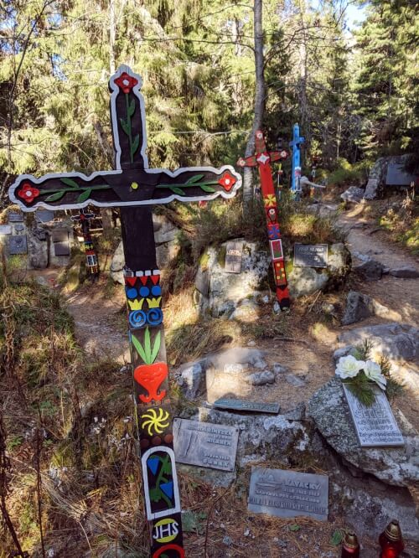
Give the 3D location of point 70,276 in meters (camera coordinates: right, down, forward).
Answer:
(-4.22, -0.09, 11.54)

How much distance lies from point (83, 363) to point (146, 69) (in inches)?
329

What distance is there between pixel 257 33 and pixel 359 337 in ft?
19.9

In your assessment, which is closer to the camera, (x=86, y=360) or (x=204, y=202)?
(x=86, y=360)

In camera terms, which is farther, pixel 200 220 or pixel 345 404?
pixel 200 220

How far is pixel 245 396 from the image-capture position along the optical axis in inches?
188

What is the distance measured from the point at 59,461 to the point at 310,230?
5.58m

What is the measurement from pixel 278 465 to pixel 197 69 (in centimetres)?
1110

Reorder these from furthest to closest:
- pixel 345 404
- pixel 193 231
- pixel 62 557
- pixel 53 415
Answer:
pixel 193 231 > pixel 53 415 > pixel 345 404 > pixel 62 557

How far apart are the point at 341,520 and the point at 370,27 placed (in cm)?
2305

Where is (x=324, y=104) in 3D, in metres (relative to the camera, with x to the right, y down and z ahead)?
(3.11, -4.71, 10.22)

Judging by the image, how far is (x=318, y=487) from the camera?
3562 millimetres

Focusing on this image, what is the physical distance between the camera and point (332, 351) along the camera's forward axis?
5926mm

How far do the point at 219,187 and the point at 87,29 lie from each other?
1029cm

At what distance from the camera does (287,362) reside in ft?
18.4

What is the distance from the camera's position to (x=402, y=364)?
17.9 ft

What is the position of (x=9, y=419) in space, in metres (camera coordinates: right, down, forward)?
(-2.43, 1.71, 4.61)

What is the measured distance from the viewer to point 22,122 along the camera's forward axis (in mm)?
13758

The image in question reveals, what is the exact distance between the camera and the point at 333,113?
9.53 metres

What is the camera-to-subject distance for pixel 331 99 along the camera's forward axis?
15.7m

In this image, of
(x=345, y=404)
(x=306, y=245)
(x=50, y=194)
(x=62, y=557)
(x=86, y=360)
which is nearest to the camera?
(x=50, y=194)

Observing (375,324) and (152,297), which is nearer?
(152,297)

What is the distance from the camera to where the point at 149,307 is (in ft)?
8.34
